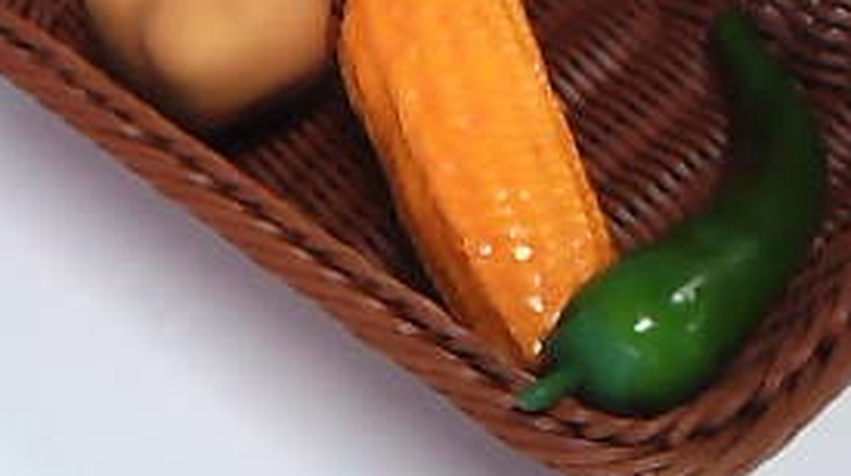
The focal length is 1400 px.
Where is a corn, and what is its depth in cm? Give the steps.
Pixel: (456, 100)
Edge pixels: (391, 187), (565, 113)
Apparent size = sqrt((565 - 391)**2 + (187 - 113)**2) = 189 px
Physical size ~ 4.4 cm
Depth = focal length * physical size / apparent size = 1400 * 4.4 / 189 = 32.6 cm
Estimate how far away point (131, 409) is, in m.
0.36
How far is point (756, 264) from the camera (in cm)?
31.1
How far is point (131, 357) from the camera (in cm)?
37.4
